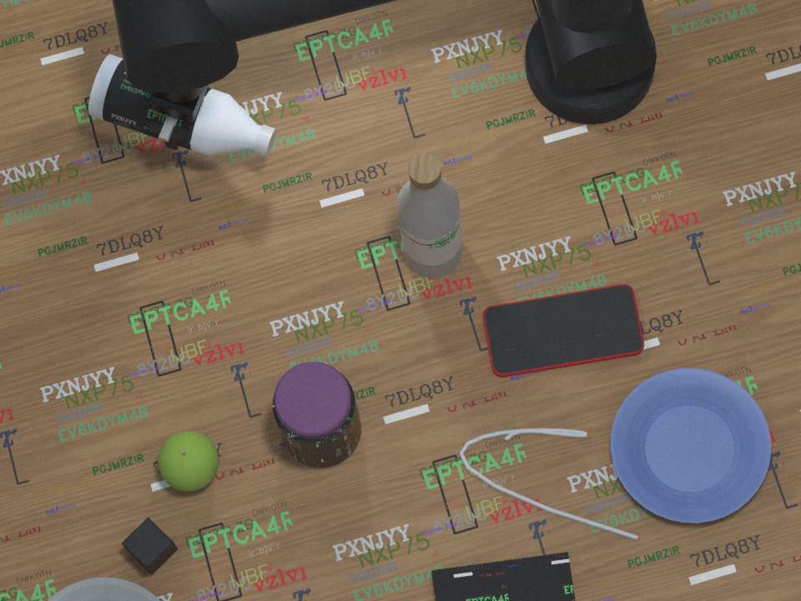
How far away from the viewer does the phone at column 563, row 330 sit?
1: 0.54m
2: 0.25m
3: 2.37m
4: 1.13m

3

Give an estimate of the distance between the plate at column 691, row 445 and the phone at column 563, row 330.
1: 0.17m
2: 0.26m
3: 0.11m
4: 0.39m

1

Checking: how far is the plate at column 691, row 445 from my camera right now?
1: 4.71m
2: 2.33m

2

